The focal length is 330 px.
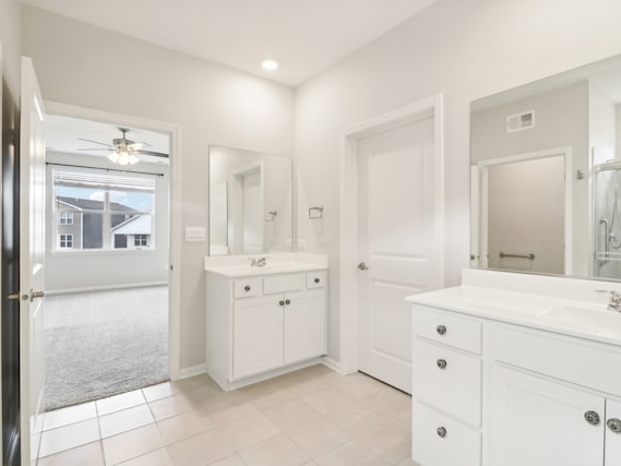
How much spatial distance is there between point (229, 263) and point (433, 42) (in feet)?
7.82

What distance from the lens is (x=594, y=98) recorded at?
59.1 inches

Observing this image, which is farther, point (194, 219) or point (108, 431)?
point (194, 219)

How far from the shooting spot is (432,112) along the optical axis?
87.2 inches

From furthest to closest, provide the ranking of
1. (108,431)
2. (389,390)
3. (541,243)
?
(389,390) > (108,431) > (541,243)

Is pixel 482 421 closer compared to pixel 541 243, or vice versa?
pixel 482 421

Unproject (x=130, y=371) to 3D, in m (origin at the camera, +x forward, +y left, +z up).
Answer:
(2.92, 1.54, -1.19)

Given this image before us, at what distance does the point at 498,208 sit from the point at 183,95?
2605mm

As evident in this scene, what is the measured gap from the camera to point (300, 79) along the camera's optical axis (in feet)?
10.8

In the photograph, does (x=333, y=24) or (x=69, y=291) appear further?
(x=69, y=291)

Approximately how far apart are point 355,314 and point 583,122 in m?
2.05

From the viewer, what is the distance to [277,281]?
275cm

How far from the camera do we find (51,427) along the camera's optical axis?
214cm

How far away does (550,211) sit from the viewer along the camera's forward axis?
5.42 feet

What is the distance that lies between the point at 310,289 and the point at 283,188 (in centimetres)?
110

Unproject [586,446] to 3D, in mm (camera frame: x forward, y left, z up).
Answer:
(1084, -941, -728)

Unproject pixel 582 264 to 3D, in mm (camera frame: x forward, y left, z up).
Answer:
(1524, -1300, -152)

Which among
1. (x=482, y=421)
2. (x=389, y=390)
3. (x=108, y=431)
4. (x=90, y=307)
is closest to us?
(x=482, y=421)

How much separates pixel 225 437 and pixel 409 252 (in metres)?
1.70

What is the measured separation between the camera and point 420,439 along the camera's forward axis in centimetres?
164

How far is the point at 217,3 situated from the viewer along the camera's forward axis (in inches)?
88.0

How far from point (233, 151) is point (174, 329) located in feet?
5.41

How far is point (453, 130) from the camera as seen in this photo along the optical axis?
2.05 metres
